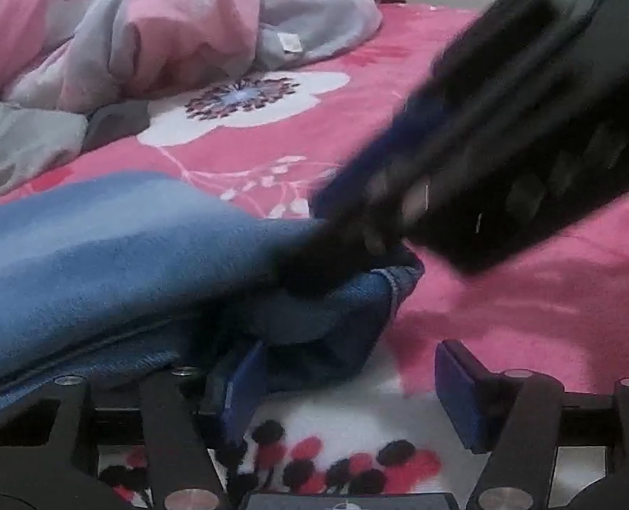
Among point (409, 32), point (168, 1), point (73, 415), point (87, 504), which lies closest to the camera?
point (87, 504)

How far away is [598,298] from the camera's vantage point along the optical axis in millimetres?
171

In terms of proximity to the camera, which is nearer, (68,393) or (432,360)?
(68,393)

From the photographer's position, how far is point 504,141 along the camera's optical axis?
0.07 m

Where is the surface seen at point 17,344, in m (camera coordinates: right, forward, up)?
(-0.085, 0.134, -0.026)

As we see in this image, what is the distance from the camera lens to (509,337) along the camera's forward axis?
0.17 m

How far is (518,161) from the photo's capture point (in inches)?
2.61

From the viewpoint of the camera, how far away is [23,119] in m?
0.51

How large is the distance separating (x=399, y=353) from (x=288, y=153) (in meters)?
0.23

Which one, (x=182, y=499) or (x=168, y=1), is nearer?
(x=182, y=499)

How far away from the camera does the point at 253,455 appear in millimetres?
152

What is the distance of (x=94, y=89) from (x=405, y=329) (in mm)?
531

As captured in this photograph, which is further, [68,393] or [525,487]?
[68,393]

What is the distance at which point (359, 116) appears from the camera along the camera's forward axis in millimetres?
428

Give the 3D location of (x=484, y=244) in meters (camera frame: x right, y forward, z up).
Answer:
(0.025, 0.076, 0.001)

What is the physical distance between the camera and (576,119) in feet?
0.20

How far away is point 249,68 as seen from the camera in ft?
2.08

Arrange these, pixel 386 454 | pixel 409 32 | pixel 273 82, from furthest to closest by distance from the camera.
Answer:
pixel 409 32 → pixel 273 82 → pixel 386 454

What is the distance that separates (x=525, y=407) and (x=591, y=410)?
0.54 inches

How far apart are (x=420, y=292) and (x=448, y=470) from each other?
86 millimetres

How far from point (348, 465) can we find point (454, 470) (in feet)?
0.10

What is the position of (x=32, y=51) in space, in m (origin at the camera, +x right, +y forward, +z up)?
(-0.367, 0.575, 0.254)

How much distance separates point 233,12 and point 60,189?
381mm
